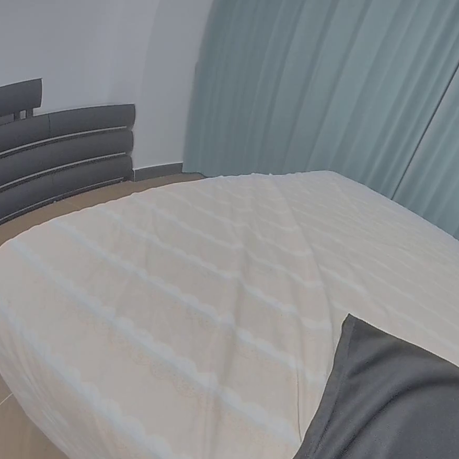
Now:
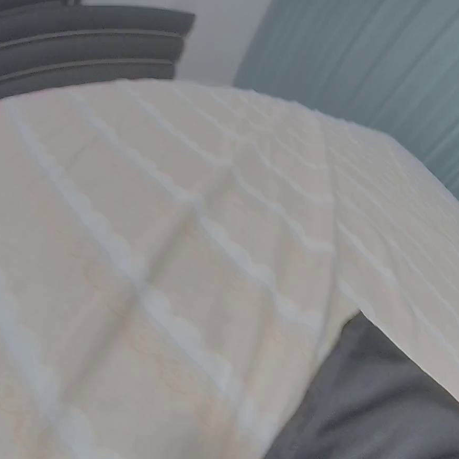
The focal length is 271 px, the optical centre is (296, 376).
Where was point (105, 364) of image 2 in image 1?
[233, 365]
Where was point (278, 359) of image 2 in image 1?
[315, 348]
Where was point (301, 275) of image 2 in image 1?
[310, 303]
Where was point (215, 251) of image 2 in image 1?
[261, 302]
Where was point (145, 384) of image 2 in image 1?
[256, 371]
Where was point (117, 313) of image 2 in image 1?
[228, 342]
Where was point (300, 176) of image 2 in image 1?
[285, 240]
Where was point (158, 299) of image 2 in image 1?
[245, 332]
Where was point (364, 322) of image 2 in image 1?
[353, 319]
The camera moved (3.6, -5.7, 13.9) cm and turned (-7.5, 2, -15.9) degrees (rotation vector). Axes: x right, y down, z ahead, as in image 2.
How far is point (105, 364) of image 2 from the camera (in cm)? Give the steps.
In image 1: (233, 365)
Lens distortion: too large to triangulate
Depth ≈ 12.2 cm
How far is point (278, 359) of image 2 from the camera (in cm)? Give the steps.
In image 1: (315, 348)
Lens distortion: small
Corrected for the turn = (315, 348) rotated by (7.5, -2, 15.9) degrees = (318, 317)
Parallax in y = 317 − 359 = -42 px
Pixels from centre = 317 − 376 = -59 px
Depth = (focal length × move down − pixels from centre × move ahead) ÷ parallax = (271 × (-5.7) − (-59) × 13.9) ÷ (-42) = (-1544.7 − (-820.1)) ÷ (-42) = -724.6 ÷ (-42) = 17.3 cm
